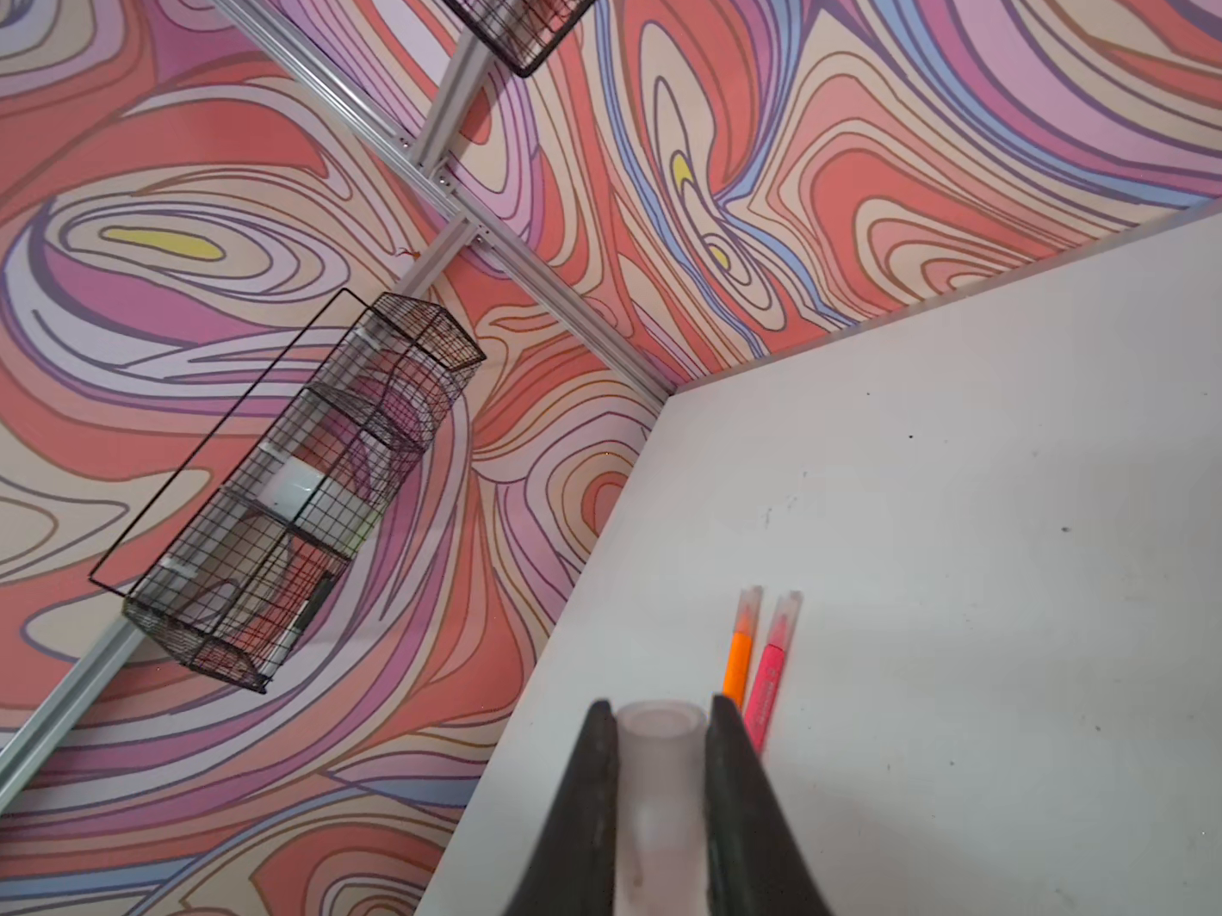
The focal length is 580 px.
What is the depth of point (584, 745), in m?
0.079
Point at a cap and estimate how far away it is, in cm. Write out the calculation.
Position in the image: (660, 788)
Endpoints: (617, 809), (703, 809)
Size in the image = 703 - 617 = 86 px
True size ≈ 1.0 cm
Depth = focal length × true size / size in the image = 580 × 1.0 / 86 = 6.7 cm
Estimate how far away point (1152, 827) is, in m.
0.239
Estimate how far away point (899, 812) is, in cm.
31.3
